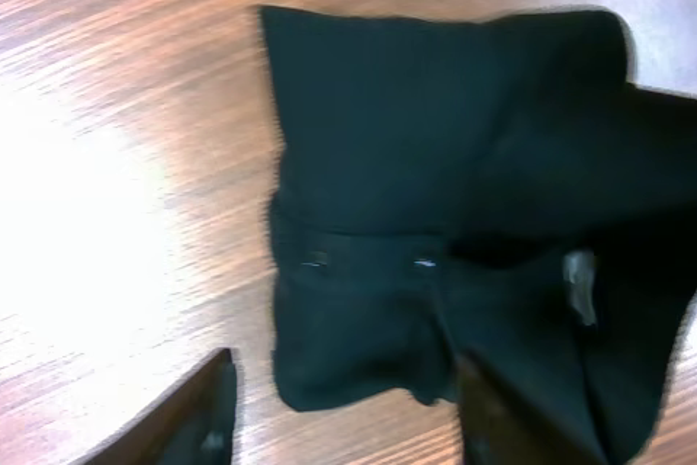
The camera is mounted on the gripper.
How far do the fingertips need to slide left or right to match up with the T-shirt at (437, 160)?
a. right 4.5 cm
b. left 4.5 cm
a.

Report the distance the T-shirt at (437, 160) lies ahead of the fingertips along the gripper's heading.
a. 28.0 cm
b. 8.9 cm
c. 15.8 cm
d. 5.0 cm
c.

